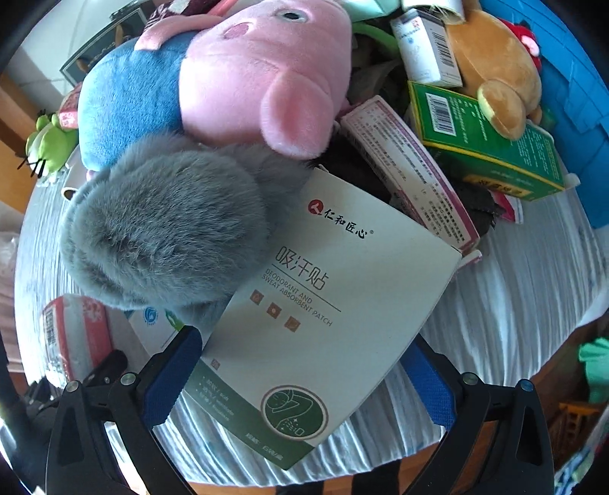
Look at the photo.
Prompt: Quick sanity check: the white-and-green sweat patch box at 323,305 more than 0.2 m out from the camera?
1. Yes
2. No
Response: 2. No

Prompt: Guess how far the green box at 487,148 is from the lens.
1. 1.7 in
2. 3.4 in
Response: 2. 3.4 in

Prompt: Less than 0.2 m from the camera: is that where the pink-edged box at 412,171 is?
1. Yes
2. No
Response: 1. Yes

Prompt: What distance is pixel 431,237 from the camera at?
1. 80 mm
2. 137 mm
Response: 1. 80 mm

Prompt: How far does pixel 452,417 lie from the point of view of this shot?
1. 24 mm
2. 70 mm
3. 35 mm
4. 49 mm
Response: 4. 49 mm

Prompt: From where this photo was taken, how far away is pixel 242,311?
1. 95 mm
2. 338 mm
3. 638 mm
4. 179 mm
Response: 1. 95 mm

